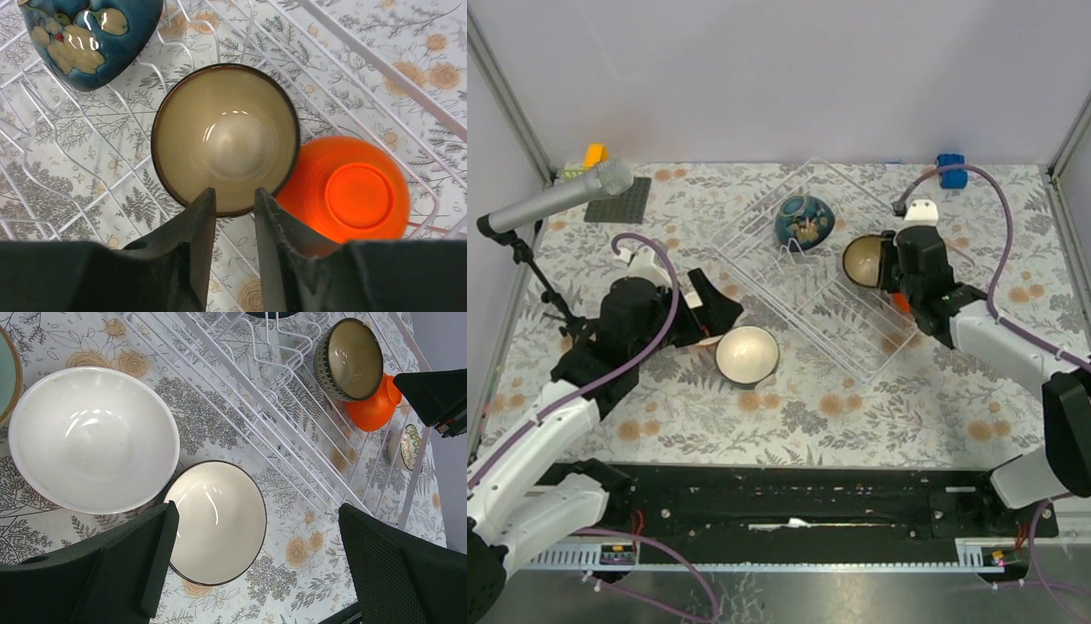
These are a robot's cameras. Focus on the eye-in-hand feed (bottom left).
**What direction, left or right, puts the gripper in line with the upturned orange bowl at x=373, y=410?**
right

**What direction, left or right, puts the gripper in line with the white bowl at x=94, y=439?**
left

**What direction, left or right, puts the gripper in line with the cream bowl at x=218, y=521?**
left

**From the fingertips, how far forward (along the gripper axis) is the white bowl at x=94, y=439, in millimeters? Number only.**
104

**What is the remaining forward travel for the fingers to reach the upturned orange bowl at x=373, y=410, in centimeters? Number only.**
26.5

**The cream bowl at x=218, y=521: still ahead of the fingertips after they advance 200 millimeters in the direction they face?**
nope

